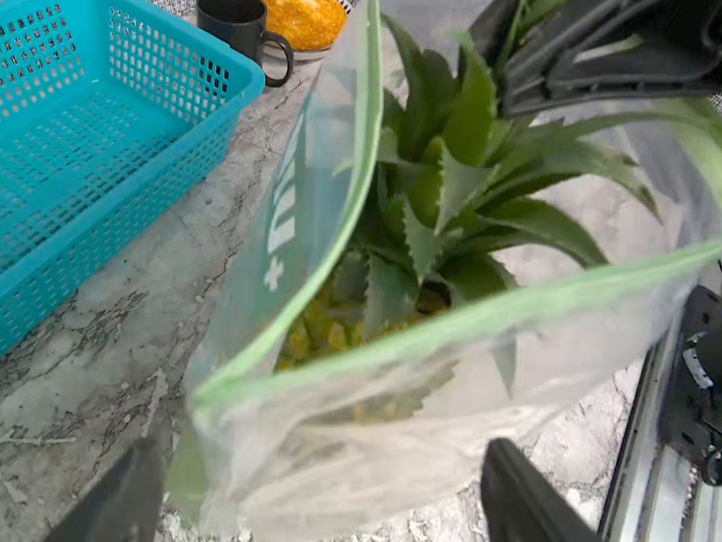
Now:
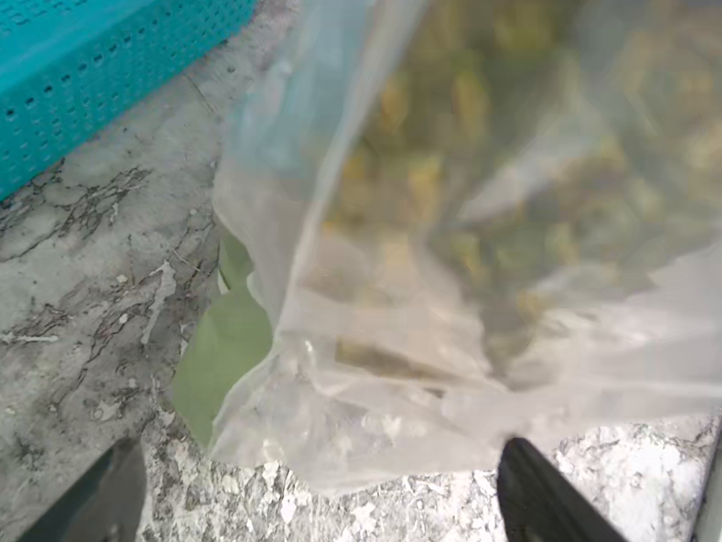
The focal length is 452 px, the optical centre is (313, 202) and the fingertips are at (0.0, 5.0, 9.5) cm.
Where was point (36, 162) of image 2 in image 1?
[58, 297]
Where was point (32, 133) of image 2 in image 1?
[58, 278]
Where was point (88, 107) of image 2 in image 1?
[99, 250]
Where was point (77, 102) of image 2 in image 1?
[92, 249]
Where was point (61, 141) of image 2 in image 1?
[77, 278]
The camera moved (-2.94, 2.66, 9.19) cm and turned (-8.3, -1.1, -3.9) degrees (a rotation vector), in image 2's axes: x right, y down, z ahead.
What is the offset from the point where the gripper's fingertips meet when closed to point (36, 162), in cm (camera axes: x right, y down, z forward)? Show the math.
Same point in image 1: (58, 297)
Lens distortion: small, but non-square pixels can throw off triangulation
Depth ~ 27.2 cm
Right of the camera ~ -16.8 cm
Down from the camera ~ -2.3 cm
Offset = (right, down, depth) - fingertips = (-16.8, -2.3, 27.2) - (0.0, 5.0, 9.5) = (-16.8, -7.3, 17.7) cm
Would the fingertips close on that exact spot? no
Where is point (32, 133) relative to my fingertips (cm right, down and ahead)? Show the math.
Same point in image 1: (58, 278)
Lens distortion: small, but non-square pixels can throw off triangulation
Depth ~ 24.8 cm
Right of the camera ~ -15.5 cm
Down from the camera ~ -3.6 cm
Offset = (right, down, depth) - fingertips = (-15.5, -3.6, 24.8) - (0.0, 5.0, 9.5) = (-15.5, -8.6, 15.3) cm
Would the fingertips close on that exact spot? no
